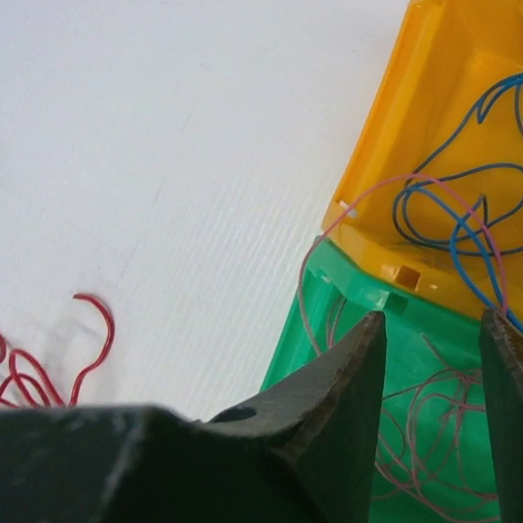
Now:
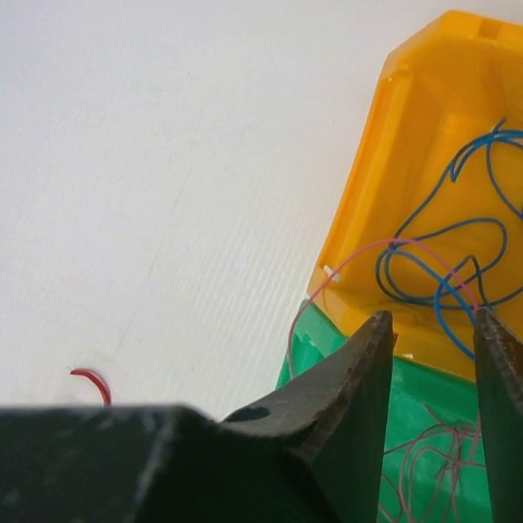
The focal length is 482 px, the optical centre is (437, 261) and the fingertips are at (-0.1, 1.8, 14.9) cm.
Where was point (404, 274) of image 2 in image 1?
[422, 215]
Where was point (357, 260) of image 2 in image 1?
[375, 196]
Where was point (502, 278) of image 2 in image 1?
[522, 226]
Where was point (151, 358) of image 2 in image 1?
[156, 287]
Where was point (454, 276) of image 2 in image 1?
[474, 220]
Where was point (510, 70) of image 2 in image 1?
out of view
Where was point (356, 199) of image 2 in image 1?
[378, 133]
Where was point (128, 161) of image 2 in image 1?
[133, 80]
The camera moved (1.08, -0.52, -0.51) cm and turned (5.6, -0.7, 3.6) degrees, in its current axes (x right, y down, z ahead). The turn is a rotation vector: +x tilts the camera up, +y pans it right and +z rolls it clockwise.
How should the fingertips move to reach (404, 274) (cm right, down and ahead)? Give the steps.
Match in image 1: (422, 215)
Lens distortion: small
Without the rotation = (422, 215) rotated by (-5.6, 0.7, -3.6) degrees = (427, 263)
Disparity in x = 427 - 404 = 23 px
Pixels from centre = 427 - 437 = -10 px
Depth = (focal length * move right - pixels from centre * move ahead) / disparity = (482 * 1.08 - (-10) * (-0.51)) / 23 = (520.56 - 5.1) / 23 = 515.46 / 23 = 22.4 cm
Right of the camera = (x - centre x) * depth / focal length = (404 - 437) * 22.4 / 482 = -1.5 cm
Down from the camera = (y - centre y) * depth / focal length = (274 - 261) * 22.4 / 482 = 0.6 cm
Offset = (right, down, depth) - fingertips = (-1.5, 0.6, 22.4) - (-0.1, 1.8, 14.9) = (-1.4, -1.2, 7.5) cm
Would closing now pinch that exact spot? no
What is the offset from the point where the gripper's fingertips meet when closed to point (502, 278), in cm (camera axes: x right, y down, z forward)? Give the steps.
Match in image 1: (522, 226)
Lens distortion: small
Without the rotation = (522, 226) rotated by (-5.6, 0.7, -3.6) degrees = (527, 268)
Disparity in x = 527 - 502 = 25 px
Pixels from centre = 527 - 437 = 90 px
Depth = (focal length * move right - pixels from centre * move ahead) / disparity = (482 * 1.08 - 90 * (-0.51)) / 25 = (520.56 - (-45.9)) / 25 = 566.46 / 25 = 22.7 cm
Right of the camera = (x - centre x) * depth / focal length = (502 - 437) * 22.7 / 482 = 3.1 cm
Down from the camera = (y - centre y) * depth / focal length = (278 - 261) * 22.7 / 482 = 0.8 cm
Offset = (right, down, depth) - fingertips = (3.1, 0.8, 22.7) - (-0.1, 1.8, 14.9) = (3.2, -1.0, 7.8) cm
Would closing now pinch that exact spot? no
